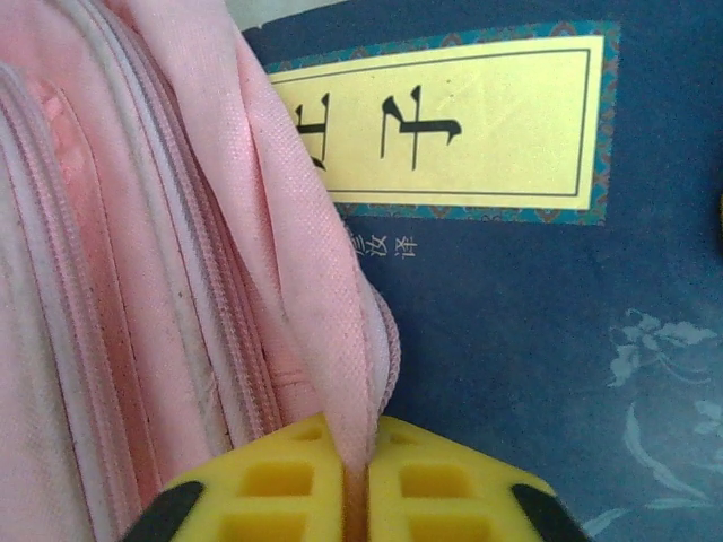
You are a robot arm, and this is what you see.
How much distance separates the camera from the surface at (40, 499)?
(a) 40 cm
(b) 9 cm
(c) 82 cm
(d) 19 cm
-> b
Find the distance between the surface at (334, 175) and the camera.
(a) 19 cm
(b) 10 cm
-> b
i need the depth for the surface at (589, 129)
(a) 5 cm
(b) 27 cm
(c) 15 cm
(d) 8 cm
-> d
Does the surface at (454, 242) sit beyond the 20 cm mark from the camera?
(a) Yes
(b) No
-> b
Determine the distance from the surface at (334, 175) to the surface at (40, 499).
(a) 9 cm
(b) 6 cm
(c) 3 cm
(d) 2 cm
-> a
Where along the depth axis is the surface at (393, 147), counting from the camera?
(a) 1 cm
(b) 5 cm
(c) 10 cm
(d) 3 cm
-> c
If I'm looking through this camera, how far away is the surface at (179, 451)?
(a) 38 cm
(b) 20 cm
(c) 5 cm
(d) 10 cm
-> d
